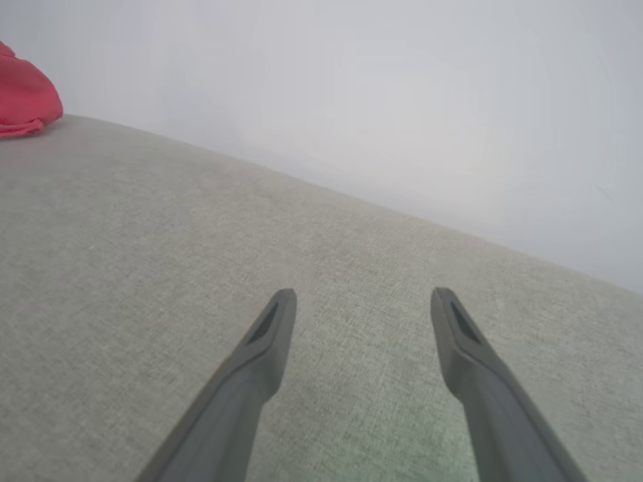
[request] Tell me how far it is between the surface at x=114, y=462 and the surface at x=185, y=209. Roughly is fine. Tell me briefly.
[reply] It's about 18 cm.
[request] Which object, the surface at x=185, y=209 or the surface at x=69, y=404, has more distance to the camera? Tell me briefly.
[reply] The more distant is the surface at x=185, y=209.
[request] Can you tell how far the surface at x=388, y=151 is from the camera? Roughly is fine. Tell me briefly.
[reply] The depth is 43 cm.
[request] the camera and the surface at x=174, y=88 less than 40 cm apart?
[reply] no
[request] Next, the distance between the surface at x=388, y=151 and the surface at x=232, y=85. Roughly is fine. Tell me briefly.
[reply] About 26 cm, straight-line.
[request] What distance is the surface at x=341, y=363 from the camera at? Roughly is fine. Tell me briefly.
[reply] 16 cm.
